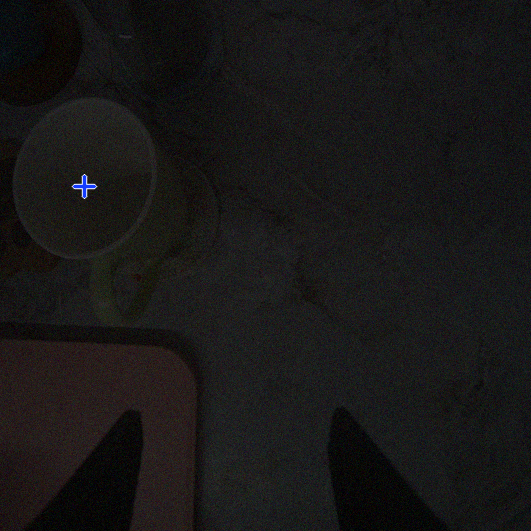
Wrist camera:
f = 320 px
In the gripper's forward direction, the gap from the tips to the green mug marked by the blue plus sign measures 15.2cm.
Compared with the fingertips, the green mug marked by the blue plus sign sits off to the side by 10.7cm to the left.
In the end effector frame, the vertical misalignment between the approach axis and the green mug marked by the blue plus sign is 2.3cm up.
